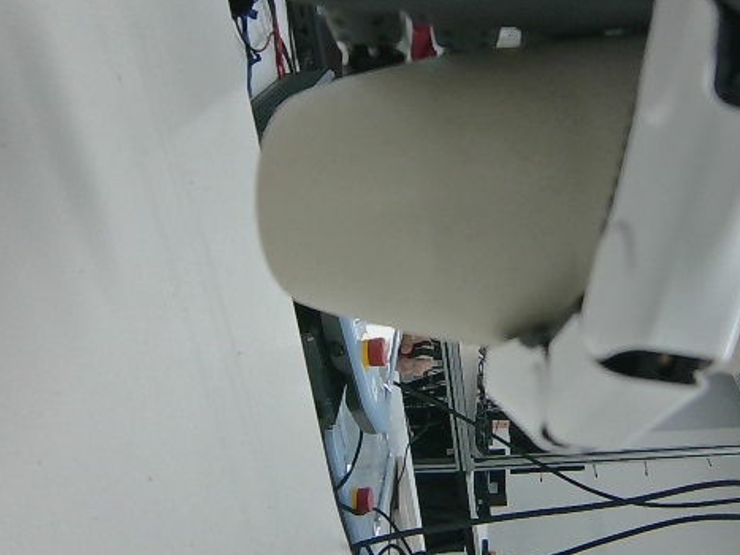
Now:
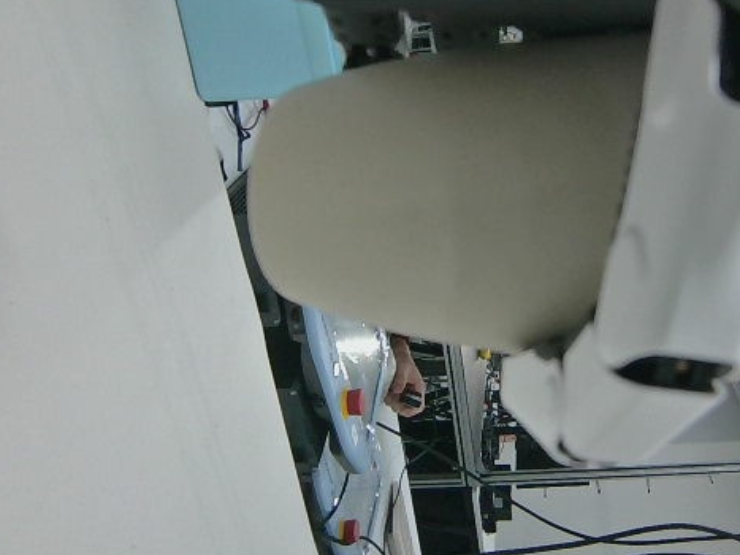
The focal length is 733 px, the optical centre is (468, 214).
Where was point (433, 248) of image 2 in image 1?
moved
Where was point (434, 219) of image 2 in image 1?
moved
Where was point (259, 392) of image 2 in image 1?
[280, 326]
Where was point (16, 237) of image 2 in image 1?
[9, 66]
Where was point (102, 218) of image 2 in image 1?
[112, 76]
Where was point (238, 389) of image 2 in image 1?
[260, 317]
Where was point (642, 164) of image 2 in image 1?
moved
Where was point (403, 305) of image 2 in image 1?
moved
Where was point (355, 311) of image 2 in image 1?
moved
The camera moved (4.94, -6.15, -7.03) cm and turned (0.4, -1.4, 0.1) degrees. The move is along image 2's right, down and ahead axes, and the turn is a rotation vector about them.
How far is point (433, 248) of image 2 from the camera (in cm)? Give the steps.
In image 1: it moved, so can't triangulate
Depth by eye ≈ 11.6 cm
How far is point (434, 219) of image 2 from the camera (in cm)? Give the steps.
In image 1: it moved, so can't triangulate
Depth by eye ≈ 11.6 cm
